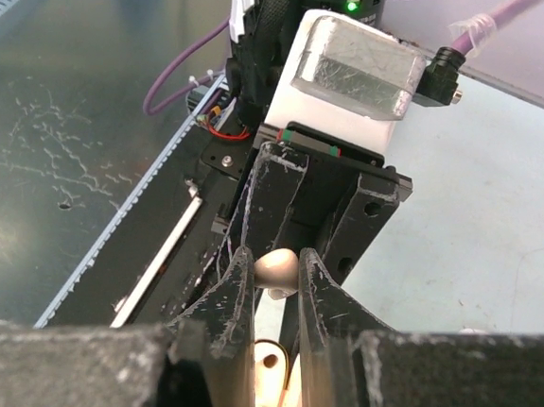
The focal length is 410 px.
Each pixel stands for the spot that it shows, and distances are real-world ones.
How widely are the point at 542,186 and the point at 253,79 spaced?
46.1 centimetres

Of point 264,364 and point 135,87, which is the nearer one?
point 264,364

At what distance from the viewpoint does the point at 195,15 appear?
63.8 cm

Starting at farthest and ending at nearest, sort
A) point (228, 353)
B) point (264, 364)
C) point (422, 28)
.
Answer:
1. point (422, 28)
2. point (264, 364)
3. point (228, 353)

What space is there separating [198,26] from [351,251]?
1.789 feet

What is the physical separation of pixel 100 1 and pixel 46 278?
1.449 ft

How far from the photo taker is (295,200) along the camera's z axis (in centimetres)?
20.3

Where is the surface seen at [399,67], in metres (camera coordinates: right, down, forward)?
(0.044, -0.047, 0.139)

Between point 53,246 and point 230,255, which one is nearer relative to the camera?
point 230,255

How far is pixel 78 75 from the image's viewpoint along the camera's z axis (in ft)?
1.878

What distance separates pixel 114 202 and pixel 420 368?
1.649 ft

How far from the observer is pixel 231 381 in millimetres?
69

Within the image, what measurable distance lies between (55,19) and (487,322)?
725 millimetres

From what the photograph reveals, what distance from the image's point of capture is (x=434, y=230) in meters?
0.507

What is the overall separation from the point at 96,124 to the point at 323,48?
475mm

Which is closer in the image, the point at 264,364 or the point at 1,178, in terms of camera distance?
the point at 264,364

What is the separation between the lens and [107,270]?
45.6 cm

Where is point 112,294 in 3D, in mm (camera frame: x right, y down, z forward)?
(-174, 99, 445)

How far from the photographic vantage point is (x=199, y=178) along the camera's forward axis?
513 millimetres

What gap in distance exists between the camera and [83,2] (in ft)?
2.086

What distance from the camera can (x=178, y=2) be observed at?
0.649 metres

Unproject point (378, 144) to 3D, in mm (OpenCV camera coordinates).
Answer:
(50, -28, 190)

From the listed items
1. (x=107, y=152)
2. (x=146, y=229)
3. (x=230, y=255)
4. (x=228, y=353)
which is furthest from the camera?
(x=107, y=152)
